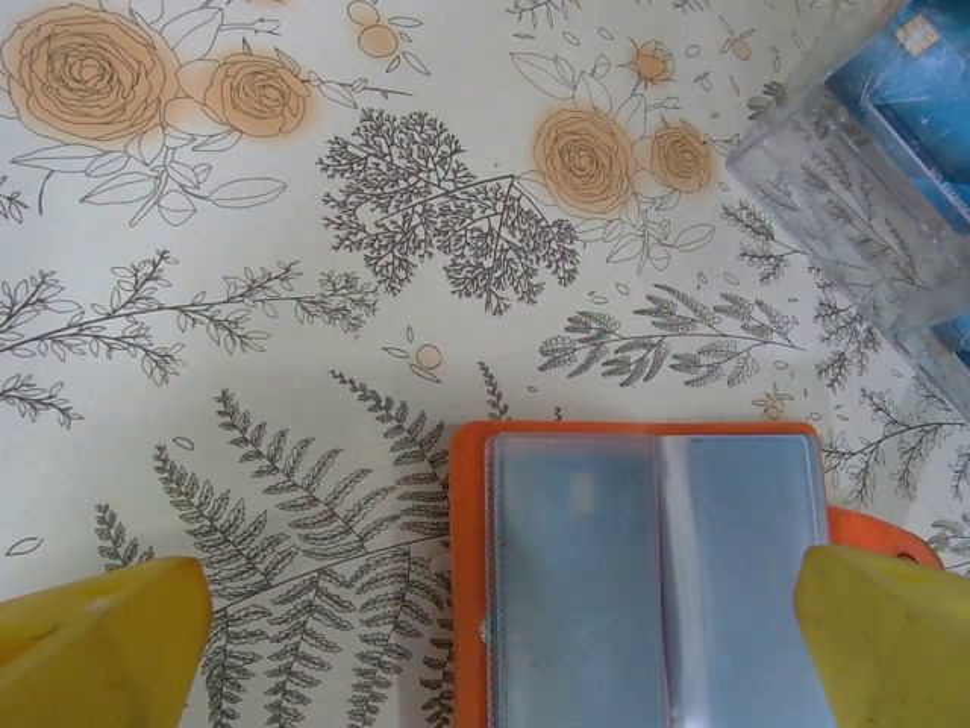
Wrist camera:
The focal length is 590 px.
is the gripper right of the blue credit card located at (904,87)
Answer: No
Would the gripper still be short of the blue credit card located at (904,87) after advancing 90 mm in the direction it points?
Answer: Yes
